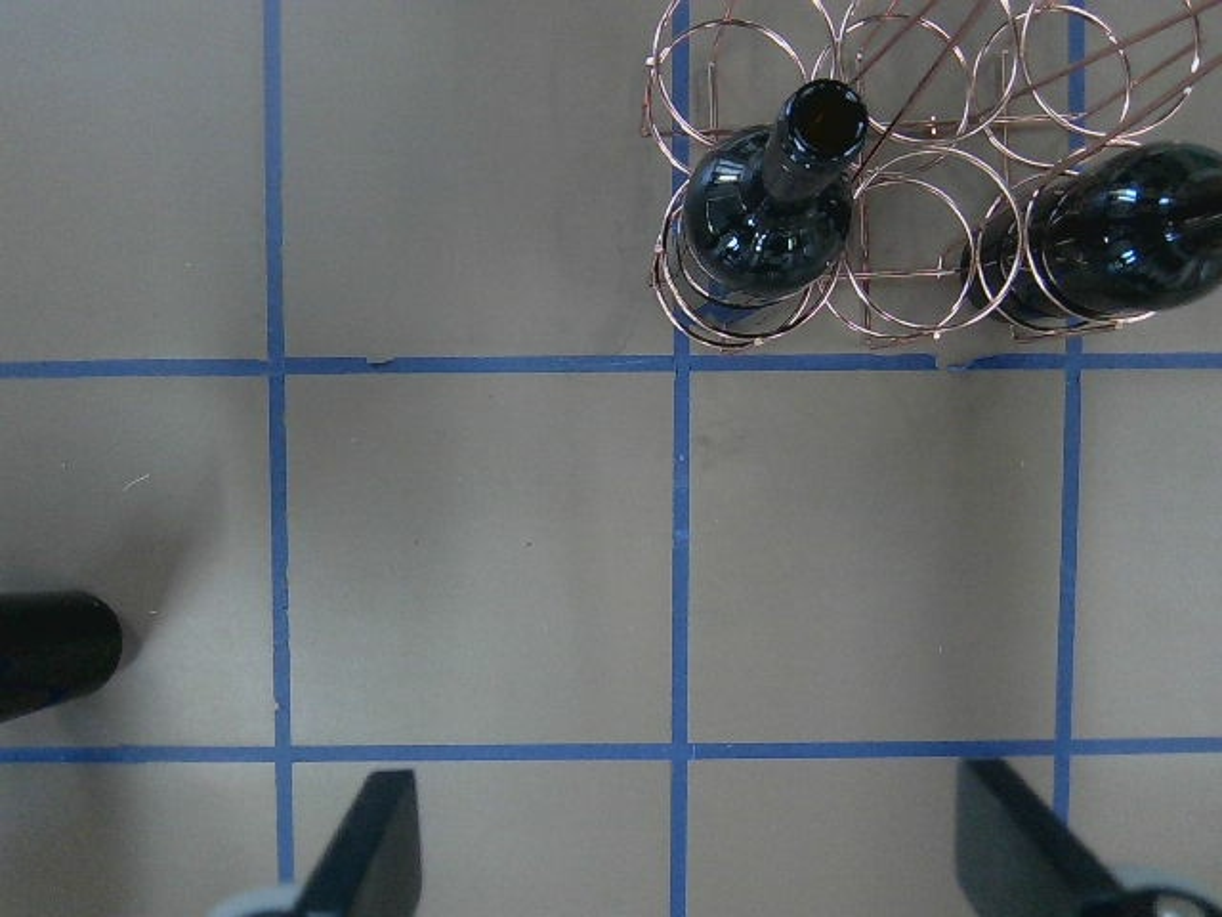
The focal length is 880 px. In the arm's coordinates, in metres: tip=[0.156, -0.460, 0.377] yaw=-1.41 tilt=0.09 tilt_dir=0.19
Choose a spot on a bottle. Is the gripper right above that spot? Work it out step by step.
Bottle: at (770, 199)
Spot straight below the gripper: (639, 554)
Error right in the image ~ 0.050 m
Error up in the image ~ 0.158 m
Image right, in the arm's axes = (cos(yaw), sin(yaw)) = (cos(-1.41), sin(-1.41)) = (0.160, -0.987)
Image up, in the arm's axes = (-sin(yaw), cos(yaw)) = (0.987, 0.160)
Move = error right * image right + error up * image up = 0.050 * (0.160, -0.987) + 0.158 * (0.987, 0.160) = (0.164, -0.024) m
New position = tip + move = (0.156, -0.460) + (0.164, -0.024) = (0.320, -0.484) m
Distance to move = sqrt(0.164**2 + (-0.024)**2) = 0.166 m
Lined up (within 0.02 m)? 0.166 >= 0.02, so no
